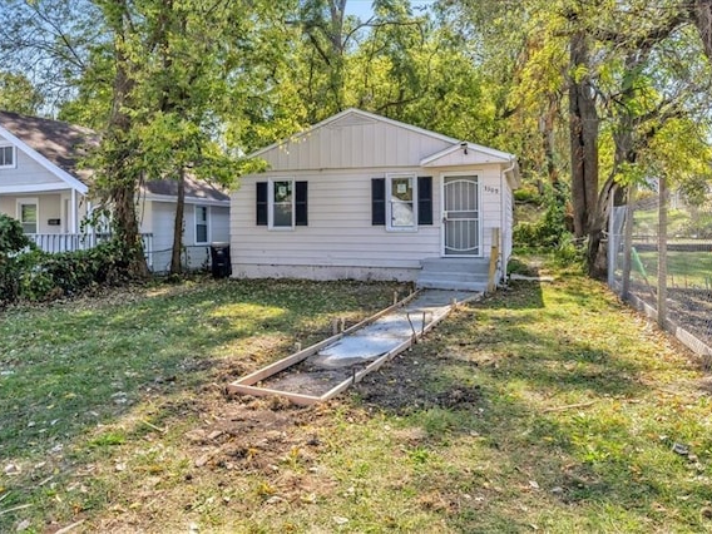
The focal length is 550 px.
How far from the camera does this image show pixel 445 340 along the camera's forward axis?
6.43m

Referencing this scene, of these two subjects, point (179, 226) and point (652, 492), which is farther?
point (179, 226)

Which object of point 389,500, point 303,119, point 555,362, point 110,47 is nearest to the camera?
point 389,500

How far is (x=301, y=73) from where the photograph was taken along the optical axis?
15594 mm

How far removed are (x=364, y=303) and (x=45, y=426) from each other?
233 inches

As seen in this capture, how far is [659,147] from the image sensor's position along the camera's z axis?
9.70 m

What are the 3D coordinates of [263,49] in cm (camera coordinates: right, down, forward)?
(-180, -424, 1063)

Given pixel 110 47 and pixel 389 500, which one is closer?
pixel 389 500

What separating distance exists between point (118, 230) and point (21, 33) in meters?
5.86

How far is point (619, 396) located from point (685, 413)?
0.50 metres

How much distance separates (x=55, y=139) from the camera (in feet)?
52.0

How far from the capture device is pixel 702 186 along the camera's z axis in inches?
257

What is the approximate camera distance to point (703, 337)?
5.57 m

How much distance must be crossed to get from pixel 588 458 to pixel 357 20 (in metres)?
17.0

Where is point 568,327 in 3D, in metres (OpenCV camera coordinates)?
(2.77, 0.79, 7.18)

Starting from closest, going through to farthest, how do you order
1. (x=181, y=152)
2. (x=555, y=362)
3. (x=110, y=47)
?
1. (x=555, y=362)
2. (x=181, y=152)
3. (x=110, y=47)

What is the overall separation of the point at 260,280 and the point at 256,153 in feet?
9.57

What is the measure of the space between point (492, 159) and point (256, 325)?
19.8ft

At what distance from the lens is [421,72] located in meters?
16.6

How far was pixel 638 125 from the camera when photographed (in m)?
8.49

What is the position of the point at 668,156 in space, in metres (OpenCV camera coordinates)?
(5.50, -1.95, 9.71)

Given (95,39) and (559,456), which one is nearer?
(559,456)

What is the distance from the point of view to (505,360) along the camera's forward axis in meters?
5.52
